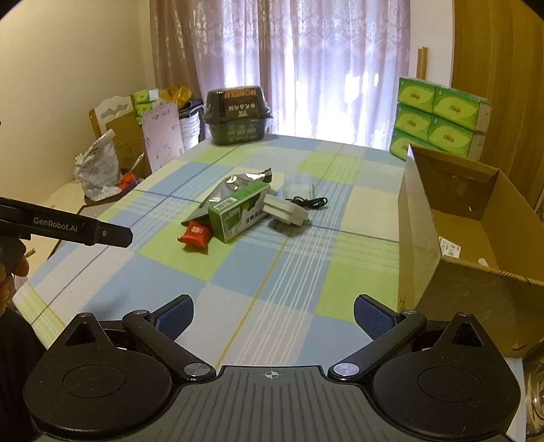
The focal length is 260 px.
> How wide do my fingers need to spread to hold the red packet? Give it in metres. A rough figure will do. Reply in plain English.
I'd put it at 0.04 metres.
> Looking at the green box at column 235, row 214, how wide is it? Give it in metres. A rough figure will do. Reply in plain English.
Just about 0.06 metres.
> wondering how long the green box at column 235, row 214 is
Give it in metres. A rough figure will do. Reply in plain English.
My estimate is 0.11 metres.
